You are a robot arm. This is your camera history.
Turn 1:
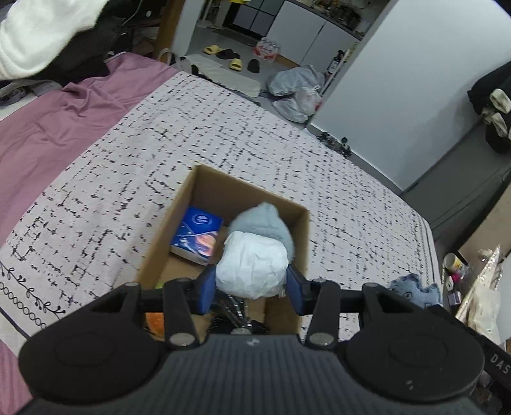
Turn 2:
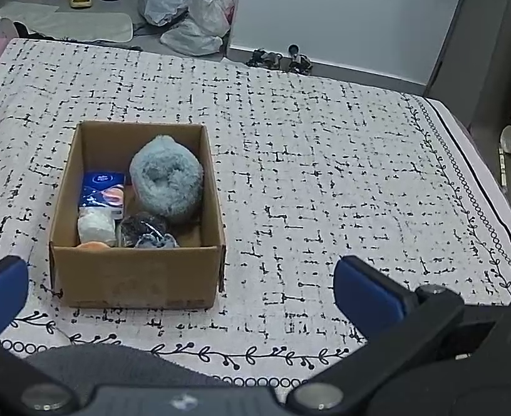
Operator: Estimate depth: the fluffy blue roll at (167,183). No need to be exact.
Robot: 0.49 m
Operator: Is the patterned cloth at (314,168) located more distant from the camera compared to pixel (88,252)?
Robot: yes
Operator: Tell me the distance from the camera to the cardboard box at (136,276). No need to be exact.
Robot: 0.40 m
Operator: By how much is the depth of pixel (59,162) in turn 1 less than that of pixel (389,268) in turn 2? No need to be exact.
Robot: 0.28 m
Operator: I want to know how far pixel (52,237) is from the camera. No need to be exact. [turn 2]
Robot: 0.37 m
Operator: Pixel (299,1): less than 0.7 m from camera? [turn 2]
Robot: no
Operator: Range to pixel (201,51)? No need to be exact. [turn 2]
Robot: 1.76 m
